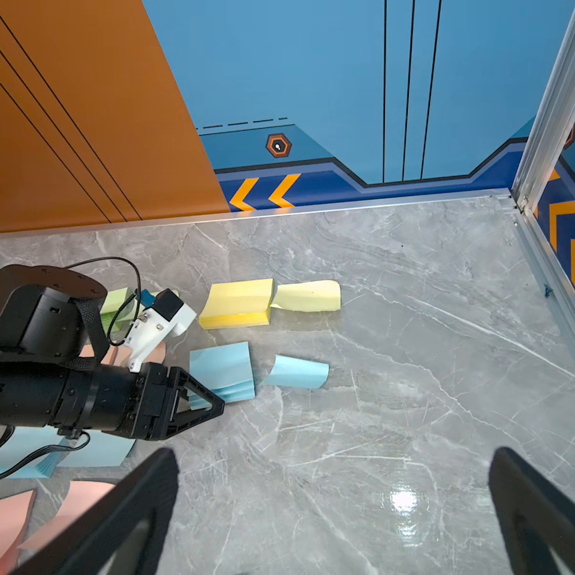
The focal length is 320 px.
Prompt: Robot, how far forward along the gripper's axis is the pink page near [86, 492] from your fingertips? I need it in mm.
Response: 168 mm

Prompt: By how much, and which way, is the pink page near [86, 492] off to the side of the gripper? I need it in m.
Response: 0.290 m left

